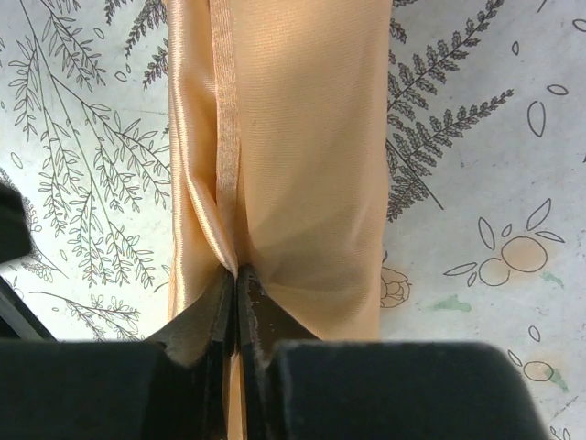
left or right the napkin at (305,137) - right
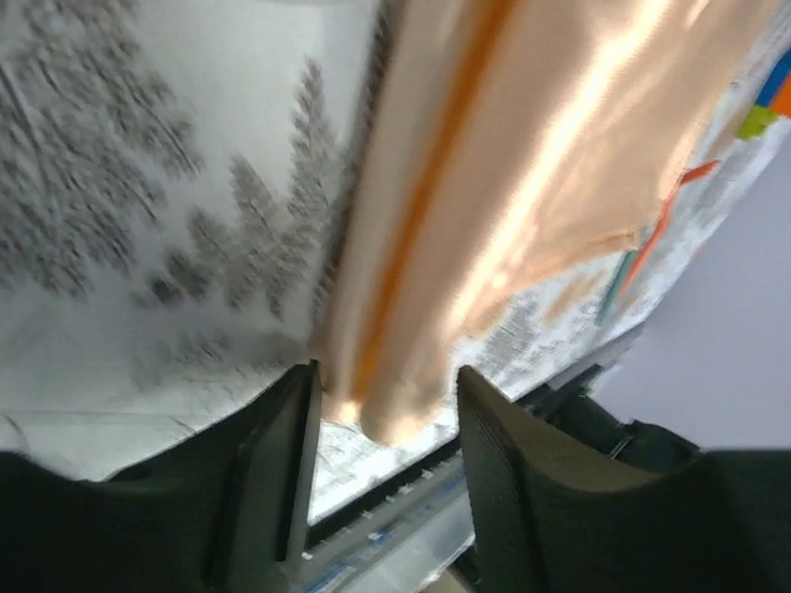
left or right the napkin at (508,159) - right
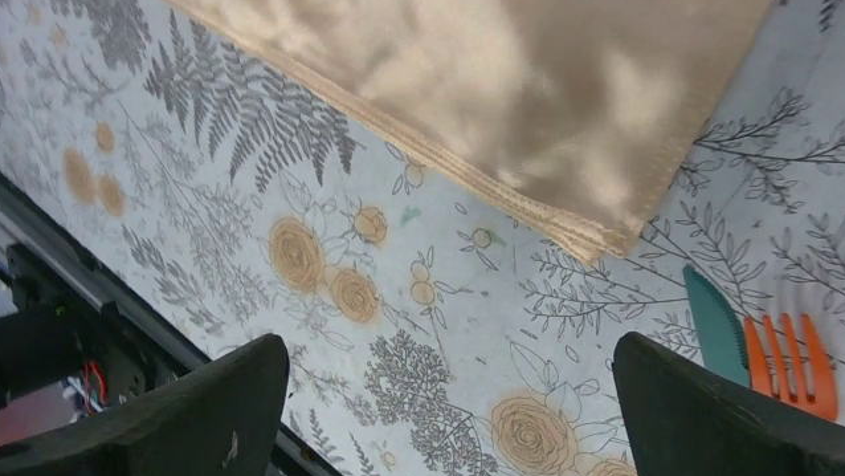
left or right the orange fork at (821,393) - right
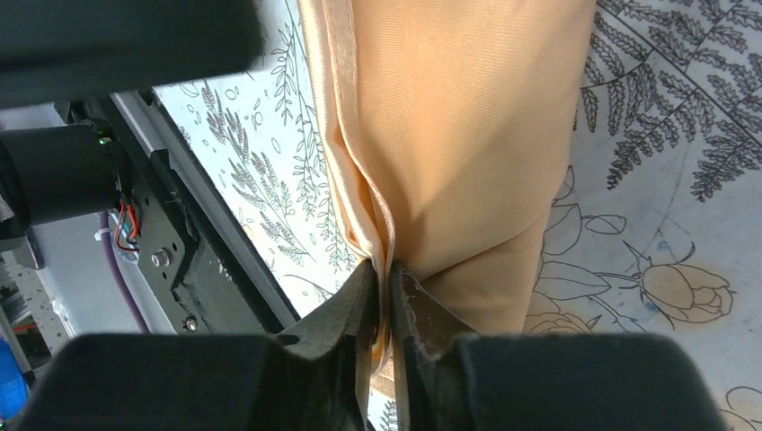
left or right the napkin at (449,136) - right
